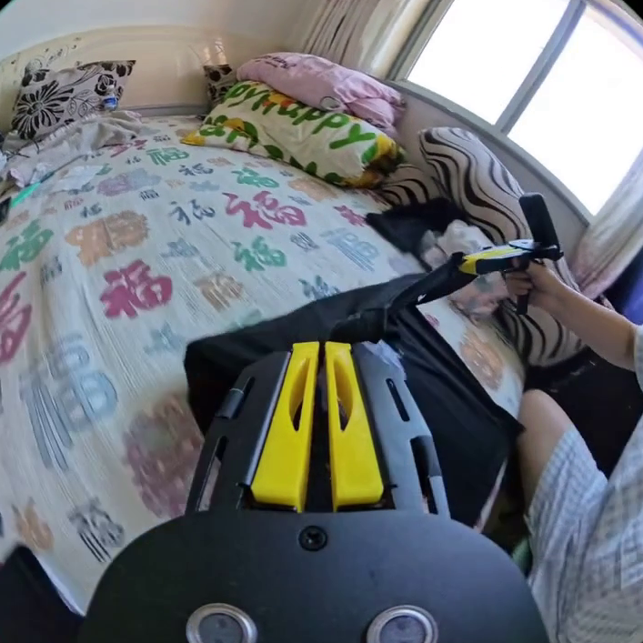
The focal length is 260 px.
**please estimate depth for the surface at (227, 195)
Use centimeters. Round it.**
77

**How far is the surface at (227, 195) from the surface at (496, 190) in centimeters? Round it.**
107

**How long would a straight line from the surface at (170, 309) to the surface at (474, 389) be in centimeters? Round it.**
75

